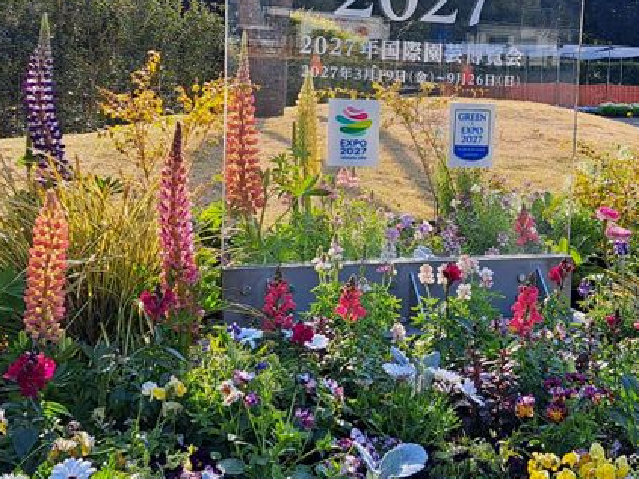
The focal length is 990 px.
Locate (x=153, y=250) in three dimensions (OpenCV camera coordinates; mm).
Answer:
(-590, 34, 3746)

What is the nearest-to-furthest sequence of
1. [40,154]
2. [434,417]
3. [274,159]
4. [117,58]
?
1. [434,417]
2. [40,154]
3. [274,159]
4. [117,58]

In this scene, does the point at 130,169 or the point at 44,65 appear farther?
the point at 130,169

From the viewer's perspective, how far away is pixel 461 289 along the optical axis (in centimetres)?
378

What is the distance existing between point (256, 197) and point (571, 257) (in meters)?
1.50

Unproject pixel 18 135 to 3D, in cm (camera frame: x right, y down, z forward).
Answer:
(-298, -107, 1057)

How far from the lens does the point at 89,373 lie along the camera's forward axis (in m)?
3.33

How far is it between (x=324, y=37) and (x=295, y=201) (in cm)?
74

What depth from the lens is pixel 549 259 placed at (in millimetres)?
4557

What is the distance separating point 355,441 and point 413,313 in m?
0.99

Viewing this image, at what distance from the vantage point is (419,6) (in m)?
4.42

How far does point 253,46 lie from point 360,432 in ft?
6.49

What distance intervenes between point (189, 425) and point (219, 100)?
2261 mm

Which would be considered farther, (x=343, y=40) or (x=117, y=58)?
(x=117, y=58)

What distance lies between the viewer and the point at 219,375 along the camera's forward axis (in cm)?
324

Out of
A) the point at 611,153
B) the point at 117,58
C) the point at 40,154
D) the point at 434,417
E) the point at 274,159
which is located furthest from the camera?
the point at 117,58

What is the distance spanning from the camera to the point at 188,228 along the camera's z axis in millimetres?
3551

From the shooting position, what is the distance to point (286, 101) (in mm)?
4709

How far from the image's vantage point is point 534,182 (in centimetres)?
491

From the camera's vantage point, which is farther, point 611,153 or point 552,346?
point 611,153

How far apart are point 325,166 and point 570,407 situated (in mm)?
1748

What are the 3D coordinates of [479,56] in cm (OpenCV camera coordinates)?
(74, -85, 455)

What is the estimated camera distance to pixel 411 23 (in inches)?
174
